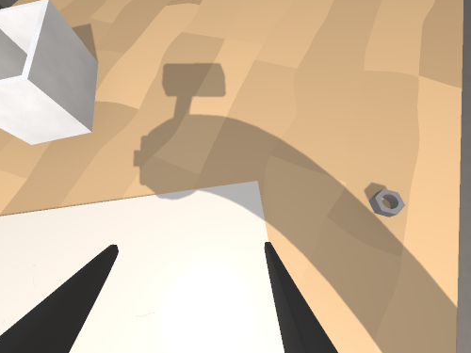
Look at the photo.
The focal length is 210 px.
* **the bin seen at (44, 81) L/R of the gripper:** Left.
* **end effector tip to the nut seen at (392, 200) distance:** 0.174 metres.
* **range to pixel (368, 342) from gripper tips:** 0.151 metres.
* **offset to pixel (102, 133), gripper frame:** 0.124 metres left, 0.016 metres up and 0.168 metres forward.
